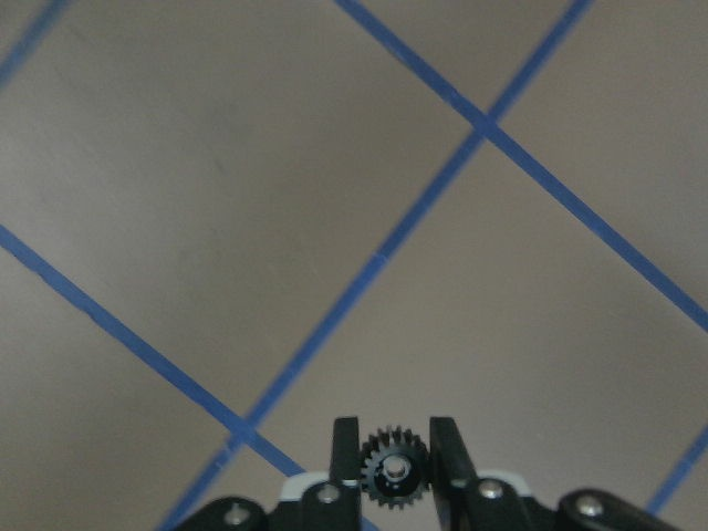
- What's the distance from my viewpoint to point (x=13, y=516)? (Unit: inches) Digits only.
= 12.2
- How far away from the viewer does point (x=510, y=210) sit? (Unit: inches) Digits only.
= 12.6
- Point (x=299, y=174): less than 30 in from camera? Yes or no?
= Yes
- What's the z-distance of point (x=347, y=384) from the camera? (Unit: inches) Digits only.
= 12.5
